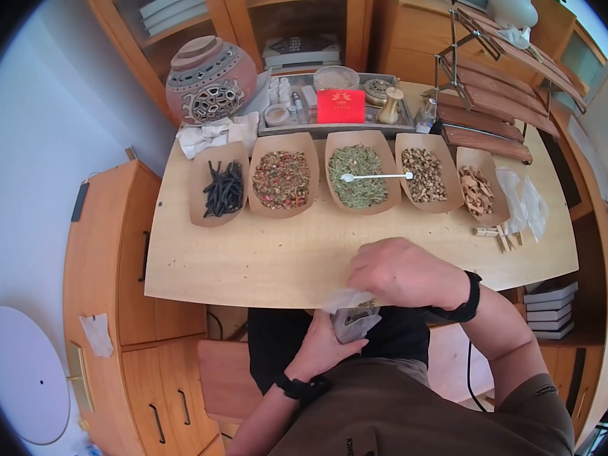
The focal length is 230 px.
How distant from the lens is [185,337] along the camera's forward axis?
2.671 feet

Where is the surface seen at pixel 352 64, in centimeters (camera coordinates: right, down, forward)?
(15.3, -54.1, 62.5)

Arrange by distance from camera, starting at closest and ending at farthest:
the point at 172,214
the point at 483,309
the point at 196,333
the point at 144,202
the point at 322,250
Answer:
the point at 483,309 < the point at 322,250 < the point at 172,214 < the point at 144,202 < the point at 196,333

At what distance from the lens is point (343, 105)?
41.1 centimetres

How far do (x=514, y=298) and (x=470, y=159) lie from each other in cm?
78.4

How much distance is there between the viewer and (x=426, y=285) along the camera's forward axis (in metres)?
0.23

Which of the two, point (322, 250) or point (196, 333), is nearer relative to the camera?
point (322, 250)

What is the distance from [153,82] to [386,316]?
100.1 cm

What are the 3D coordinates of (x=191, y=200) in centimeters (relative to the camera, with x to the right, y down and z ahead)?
(-21.4, -5.2, 40.6)

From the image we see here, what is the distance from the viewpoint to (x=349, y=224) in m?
0.39

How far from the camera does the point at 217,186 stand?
400 millimetres

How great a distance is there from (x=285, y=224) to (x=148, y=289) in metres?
0.31

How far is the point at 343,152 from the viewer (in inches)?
16.20

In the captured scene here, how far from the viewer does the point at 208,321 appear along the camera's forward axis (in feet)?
3.39

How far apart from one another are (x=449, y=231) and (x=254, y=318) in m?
0.53

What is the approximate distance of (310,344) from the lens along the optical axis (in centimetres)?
35.2

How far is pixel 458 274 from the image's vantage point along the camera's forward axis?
0.23m

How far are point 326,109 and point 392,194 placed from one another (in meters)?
0.21

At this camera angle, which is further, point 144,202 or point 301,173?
point 144,202

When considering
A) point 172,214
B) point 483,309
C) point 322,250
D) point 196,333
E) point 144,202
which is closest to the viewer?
point 483,309

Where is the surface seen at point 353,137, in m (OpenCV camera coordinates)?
(0.093, -0.174, 0.422)

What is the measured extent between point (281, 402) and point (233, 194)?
0.37 meters
